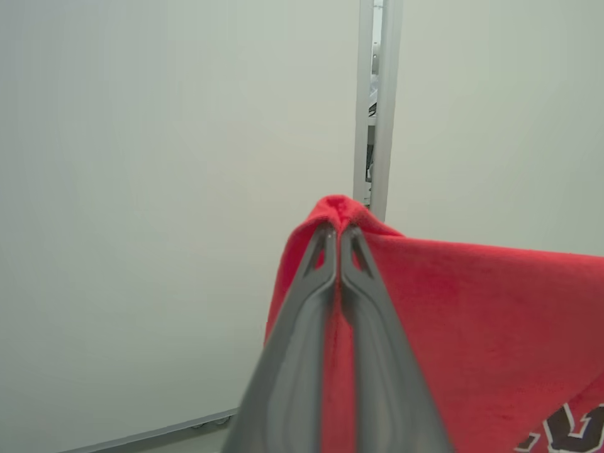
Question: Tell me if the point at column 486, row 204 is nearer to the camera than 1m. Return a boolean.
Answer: true

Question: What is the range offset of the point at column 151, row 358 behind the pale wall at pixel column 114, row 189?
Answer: 0.119m

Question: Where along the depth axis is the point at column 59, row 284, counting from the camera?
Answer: 0.588m

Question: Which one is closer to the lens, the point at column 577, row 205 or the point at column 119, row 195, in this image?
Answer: the point at column 119, row 195

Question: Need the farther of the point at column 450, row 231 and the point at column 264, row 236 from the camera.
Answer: the point at column 450, row 231

